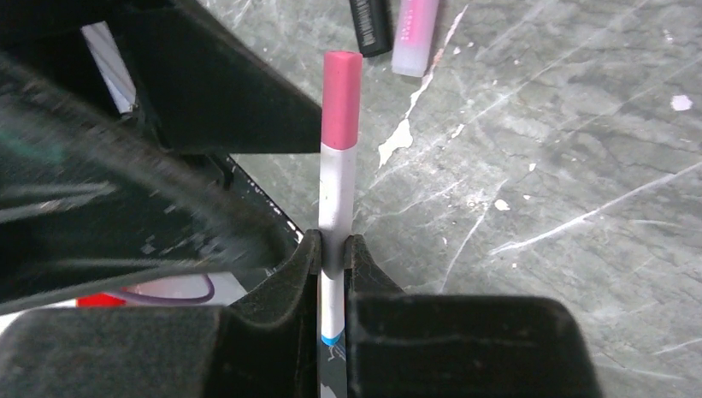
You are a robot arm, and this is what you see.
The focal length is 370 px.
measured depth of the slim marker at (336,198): 0.131m
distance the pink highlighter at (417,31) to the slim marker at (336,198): 0.139m
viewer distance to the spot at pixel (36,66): 0.114m
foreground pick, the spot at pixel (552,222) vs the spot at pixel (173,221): the spot at pixel (173,221)
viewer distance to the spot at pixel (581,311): 0.207m
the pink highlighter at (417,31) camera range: 0.218m
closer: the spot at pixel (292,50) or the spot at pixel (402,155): the spot at pixel (402,155)
